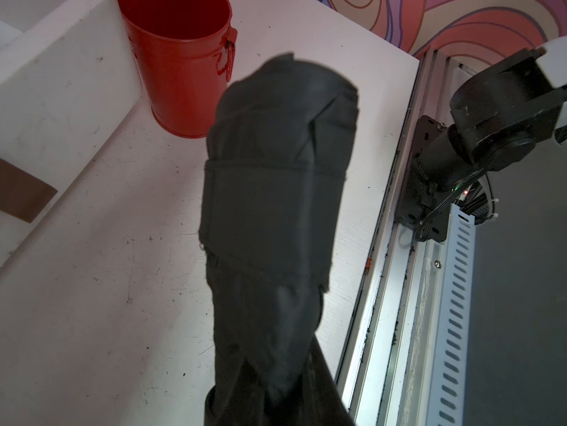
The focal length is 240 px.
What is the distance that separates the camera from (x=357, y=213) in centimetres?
30.5

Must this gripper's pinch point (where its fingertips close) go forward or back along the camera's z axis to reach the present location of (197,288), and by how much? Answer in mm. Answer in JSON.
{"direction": "forward", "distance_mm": 133}

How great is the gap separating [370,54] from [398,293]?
393 millimetres

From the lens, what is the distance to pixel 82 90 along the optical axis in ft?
0.501

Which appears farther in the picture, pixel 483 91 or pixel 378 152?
pixel 378 152

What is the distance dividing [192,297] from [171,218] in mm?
79

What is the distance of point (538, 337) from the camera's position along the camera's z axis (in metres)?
0.297

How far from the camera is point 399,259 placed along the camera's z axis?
0.295 metres

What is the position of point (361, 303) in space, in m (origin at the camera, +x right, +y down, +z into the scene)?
(0.086, 0.093, 0.266)

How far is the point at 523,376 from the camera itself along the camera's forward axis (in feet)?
0.899

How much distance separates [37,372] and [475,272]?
1.500 ft

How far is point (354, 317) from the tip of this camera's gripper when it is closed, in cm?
18.7

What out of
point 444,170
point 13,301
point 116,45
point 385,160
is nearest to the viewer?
point 116,45

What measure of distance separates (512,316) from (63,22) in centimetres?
49.0

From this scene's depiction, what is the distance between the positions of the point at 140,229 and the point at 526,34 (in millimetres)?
687

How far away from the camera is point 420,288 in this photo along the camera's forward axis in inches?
11.22

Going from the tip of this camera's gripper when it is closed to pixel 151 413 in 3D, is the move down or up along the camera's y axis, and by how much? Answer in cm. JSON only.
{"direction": "down", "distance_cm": 10.0}

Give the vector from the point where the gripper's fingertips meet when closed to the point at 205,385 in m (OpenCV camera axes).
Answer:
(-0.066, 0.089, 0.108)

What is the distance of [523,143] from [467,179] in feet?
0.247

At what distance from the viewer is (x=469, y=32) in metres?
0.454

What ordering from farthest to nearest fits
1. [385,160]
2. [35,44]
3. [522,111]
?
1. [385,160]
2. [522,111]
3. [35,44]

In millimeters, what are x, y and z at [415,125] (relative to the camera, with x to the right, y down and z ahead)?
(212, -133, 385)

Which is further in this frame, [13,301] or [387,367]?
[387,367]

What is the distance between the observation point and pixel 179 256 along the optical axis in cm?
23.6

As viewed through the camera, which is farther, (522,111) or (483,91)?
(483,91)

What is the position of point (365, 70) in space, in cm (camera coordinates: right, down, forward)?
(14.2, -23.4, 41.5)

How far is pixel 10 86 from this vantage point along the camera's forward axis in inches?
4.38
